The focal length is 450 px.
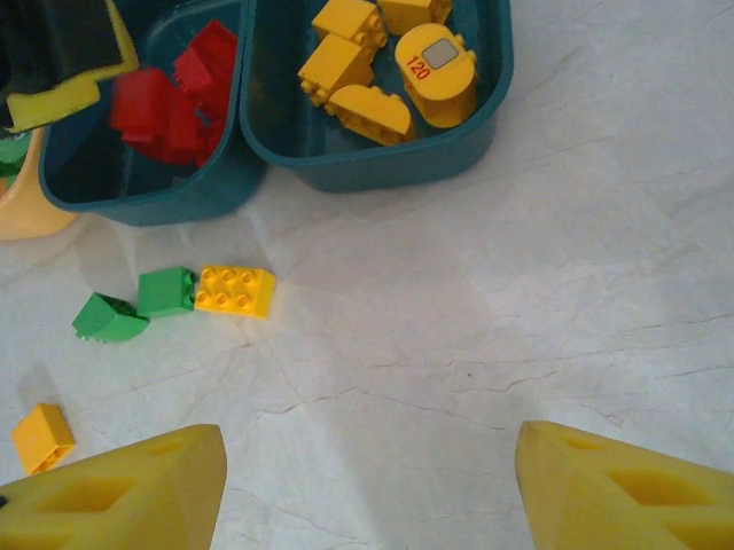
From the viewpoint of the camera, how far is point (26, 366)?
36.5 centimetres

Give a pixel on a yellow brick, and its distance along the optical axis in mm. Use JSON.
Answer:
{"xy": [235, 290], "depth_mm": 301}

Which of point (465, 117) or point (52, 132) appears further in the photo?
point (52, 132)

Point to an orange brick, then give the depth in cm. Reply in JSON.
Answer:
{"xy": [43, 435], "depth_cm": 32.3}

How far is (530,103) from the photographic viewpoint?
0.295 metres

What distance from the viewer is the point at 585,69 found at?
11.45 inches

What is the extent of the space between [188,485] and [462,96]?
268 millimetres

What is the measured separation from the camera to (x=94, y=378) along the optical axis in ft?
1.119

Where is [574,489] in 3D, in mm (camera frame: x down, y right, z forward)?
(33, 33, 69)

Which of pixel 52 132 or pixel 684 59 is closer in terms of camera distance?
pixel 684 59

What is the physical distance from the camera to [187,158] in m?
0.341

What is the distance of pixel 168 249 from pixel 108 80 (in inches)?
6.53

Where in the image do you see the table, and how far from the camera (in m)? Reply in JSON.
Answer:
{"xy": [516, 345], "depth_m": 0.258}

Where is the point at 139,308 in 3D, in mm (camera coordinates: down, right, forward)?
(23, -162, 326)

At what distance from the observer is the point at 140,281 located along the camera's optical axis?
0.333 meters

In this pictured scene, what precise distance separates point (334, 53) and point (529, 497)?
0.304 meters

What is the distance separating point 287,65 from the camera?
1.094 ft

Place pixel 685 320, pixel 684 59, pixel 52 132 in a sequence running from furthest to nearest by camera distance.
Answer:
1. pixel 52 132
2. pixel 684 59
3. pixel 685 320

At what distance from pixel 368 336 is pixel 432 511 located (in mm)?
106

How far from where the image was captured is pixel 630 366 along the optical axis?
23.8cm
